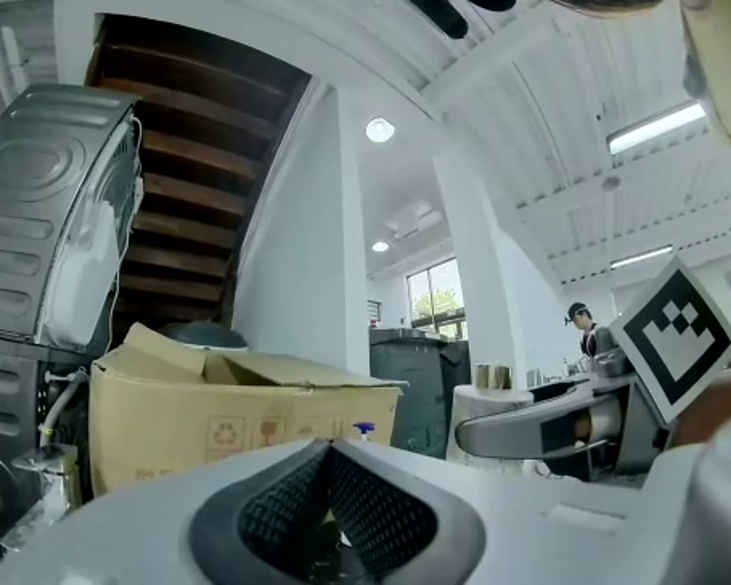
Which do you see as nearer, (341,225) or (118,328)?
(341,225)

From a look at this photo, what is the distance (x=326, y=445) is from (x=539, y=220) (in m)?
3.568

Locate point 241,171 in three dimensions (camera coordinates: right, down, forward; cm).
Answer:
(-77.6, -82.2, 139.6)

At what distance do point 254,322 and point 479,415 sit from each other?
1.552 meters

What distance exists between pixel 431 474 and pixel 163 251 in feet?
6.960

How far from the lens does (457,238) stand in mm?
1484

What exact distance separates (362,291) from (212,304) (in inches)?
69.00

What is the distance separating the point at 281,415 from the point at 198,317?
2131mm

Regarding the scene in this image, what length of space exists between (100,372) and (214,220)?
1725 mm

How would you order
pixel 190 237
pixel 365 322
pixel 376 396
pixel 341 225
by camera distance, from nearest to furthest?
pixel 376 396 → pixel 365 322 → pixel 341 225 → pixel 190 237

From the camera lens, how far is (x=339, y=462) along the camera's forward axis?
0.284 feet

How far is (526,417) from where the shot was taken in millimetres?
128

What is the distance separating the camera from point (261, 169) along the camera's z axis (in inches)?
58.78

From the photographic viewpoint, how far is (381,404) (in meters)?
0.439

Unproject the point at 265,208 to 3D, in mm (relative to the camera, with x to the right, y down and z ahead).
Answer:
(-768, -691, 1793)

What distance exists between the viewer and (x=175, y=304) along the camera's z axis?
69.83 inches

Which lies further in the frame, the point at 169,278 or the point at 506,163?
the point at 506,163

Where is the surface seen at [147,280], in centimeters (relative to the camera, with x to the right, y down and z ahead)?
(-173.8, -15.0, 148.8)

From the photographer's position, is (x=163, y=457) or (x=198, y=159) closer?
(x=163, y=457)

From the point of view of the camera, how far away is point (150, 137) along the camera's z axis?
3.317ft

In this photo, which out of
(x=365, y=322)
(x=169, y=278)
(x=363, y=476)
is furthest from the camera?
(x=169, y=278)

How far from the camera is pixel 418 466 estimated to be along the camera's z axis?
0.247 feet

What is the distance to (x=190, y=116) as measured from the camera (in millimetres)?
1049
